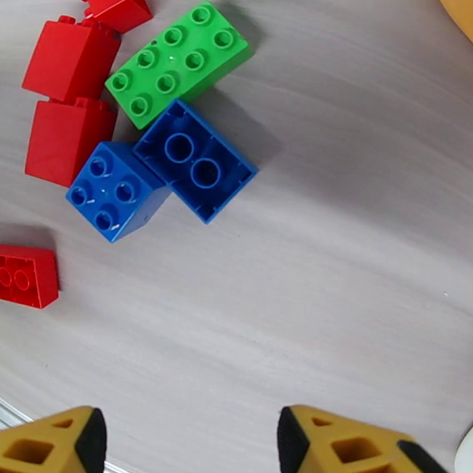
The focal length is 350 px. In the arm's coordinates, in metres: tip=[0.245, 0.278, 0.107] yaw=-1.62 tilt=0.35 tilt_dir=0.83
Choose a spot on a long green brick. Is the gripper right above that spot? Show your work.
Long green brick: at (178, 61)
Spot straight below the gripper: (253, 299)
Offset right in the picture ≈ -0.031 m
Offset up in the picture ≈ 0.115 m
Picture right, in the arm's axes = (cos(yaw), sin(yaw)) = (cos(-1.62), sin(-1.62)) = (-0.049, -0.999)
Picture up, in the arm's axes = (-sin(yaw), cos(yaw)) = (0.999, -0.049)
Move = offset right · picture right + offset up · picture up = -0.031 · (-0.049, -0.999) + 0.115 · (0.999, -0.049) = (0.116, 0.025) m
Goal = tip + move = (0.245, 0.278) + (0.116, 0.025) = (0.361, 0.303) m
Length of the move = √(0.116² + 0.025²) = 0.119 m
Lined up (within 0.02 m)? 0.119 ≥ 0.02, so no
